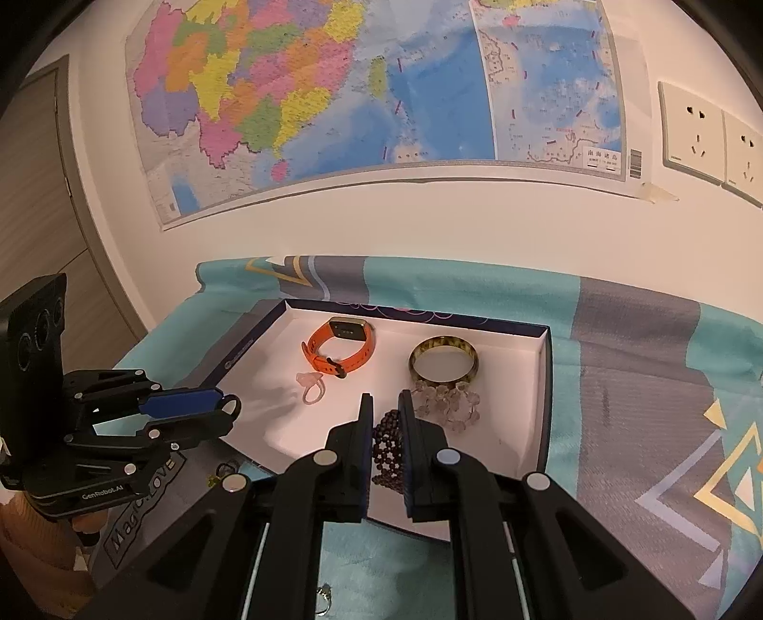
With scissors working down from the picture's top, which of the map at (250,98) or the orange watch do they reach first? the map
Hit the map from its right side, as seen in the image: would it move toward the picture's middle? no
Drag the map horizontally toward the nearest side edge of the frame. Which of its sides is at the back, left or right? right
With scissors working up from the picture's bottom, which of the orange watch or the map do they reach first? the orange watch
